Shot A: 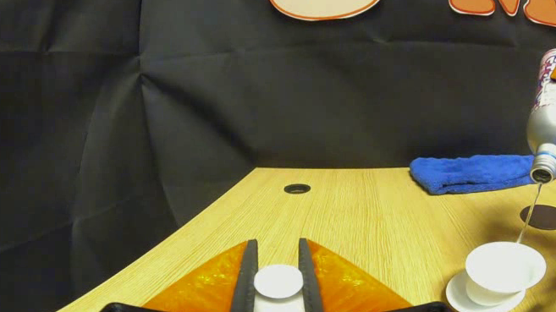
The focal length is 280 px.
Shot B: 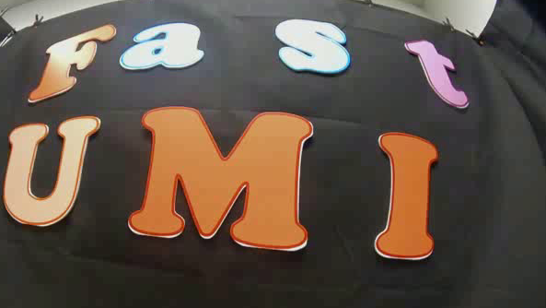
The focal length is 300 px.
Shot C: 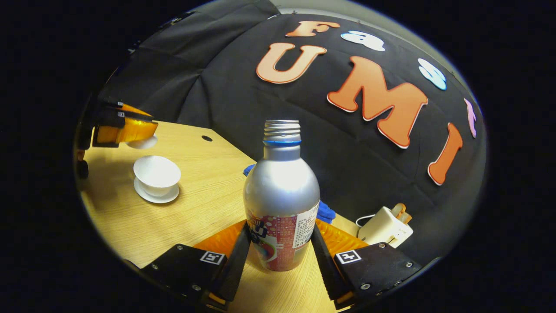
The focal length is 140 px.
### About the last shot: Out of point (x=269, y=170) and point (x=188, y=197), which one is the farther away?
point (x=188, y=197)

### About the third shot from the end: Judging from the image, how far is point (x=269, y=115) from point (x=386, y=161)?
0.308 m

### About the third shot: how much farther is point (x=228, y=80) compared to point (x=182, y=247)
0.469 m

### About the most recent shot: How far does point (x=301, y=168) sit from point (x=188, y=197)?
0.244 m

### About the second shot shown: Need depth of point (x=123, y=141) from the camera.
0.552 m

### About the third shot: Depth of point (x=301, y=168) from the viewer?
0.092 m

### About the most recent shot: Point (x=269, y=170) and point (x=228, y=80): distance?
0.661 m

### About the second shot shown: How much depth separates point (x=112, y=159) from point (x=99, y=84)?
0.108 m

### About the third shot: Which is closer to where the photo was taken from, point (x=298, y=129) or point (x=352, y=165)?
point (x=298, y=129)

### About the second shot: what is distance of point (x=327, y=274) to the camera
0.469 m

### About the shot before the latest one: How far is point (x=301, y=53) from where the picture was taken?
0.706 m

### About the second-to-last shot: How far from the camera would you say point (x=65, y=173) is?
0.508 m

